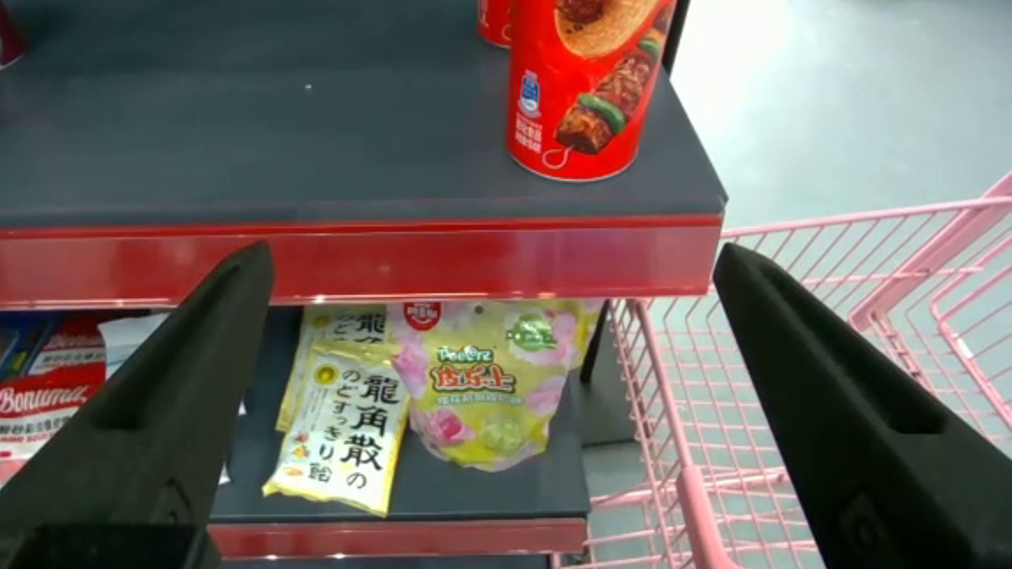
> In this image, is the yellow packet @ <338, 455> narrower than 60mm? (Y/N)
N
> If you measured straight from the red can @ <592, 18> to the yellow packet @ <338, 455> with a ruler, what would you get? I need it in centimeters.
50.5cm
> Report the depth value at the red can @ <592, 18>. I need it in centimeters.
22.3cm
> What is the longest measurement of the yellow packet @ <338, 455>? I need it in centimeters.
18.0cm
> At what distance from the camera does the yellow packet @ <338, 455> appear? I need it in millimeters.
601mm
